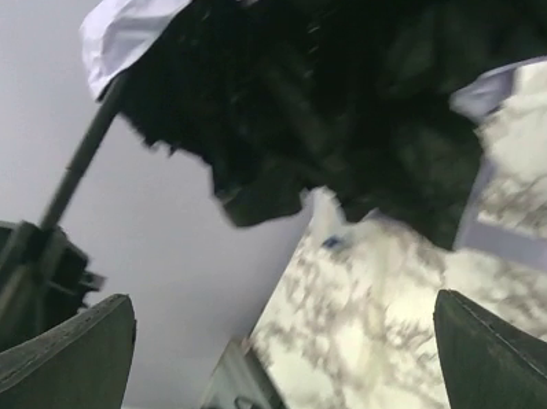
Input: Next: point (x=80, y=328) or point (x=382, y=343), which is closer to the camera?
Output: The nearer one is point (x=80, y=328).
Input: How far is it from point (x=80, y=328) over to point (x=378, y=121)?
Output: Close to 25.2 cm.
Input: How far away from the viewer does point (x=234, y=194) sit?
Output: Point (x=234, y=194) sits about 39.3 cm away.
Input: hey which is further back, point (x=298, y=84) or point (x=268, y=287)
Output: The more distant is point (x=268, y=287).
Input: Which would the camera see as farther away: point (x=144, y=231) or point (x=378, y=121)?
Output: Point (x=144, y=231) is farther.
